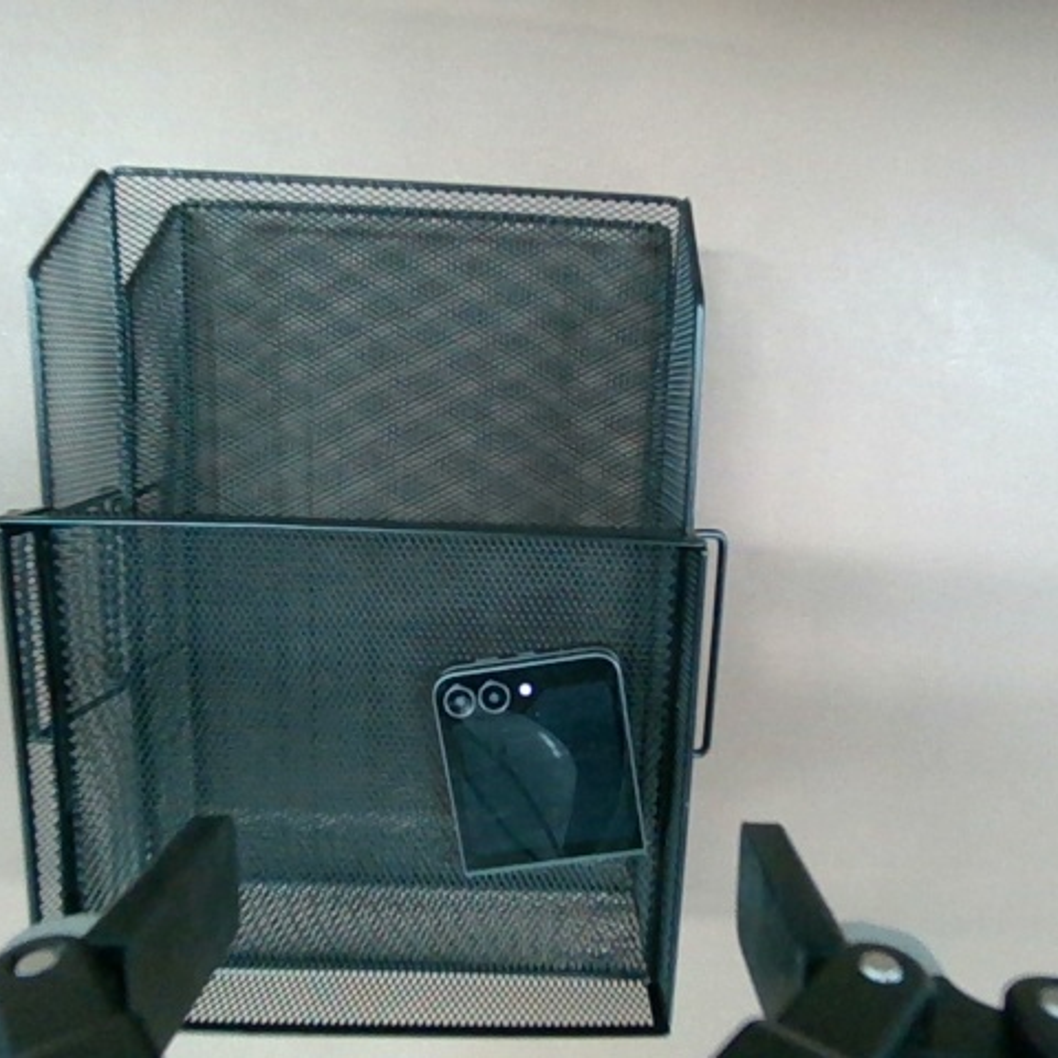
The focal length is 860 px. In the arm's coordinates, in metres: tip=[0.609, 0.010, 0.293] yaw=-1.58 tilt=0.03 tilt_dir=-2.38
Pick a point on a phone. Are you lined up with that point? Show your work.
Phone: at (534, 726)
Where the gripper would land: (514, 571)
Gap right in the image ≈ 0.008 m
Gap up in the image ≈ -0.049 m
Image right, in the arm's axes = (cos(yaw), sin(yaw)) = (cos(-1.58), sin(-1.58)) = (-0.009, -1.000)
Image up, in the arm's axes = (-sin(yaw), cos(yaw)) = (1.000, -0.009)
Move = gap right × image right + gap up × image up = 0.008 × (-0.009, -1.000) + (-0.049) × (1.000, -0.009) = (-0.049, -0.008) m
New position = tip + move = (0.609, 0.010) + (-0.049, -0.008) = (0.560, 0.002) m
Length of the move = √((-0.049)² + (-0.008)²) = 0.050 m
Lined up (within 0.02 m)? 0.050 ≥ 0.02, so no
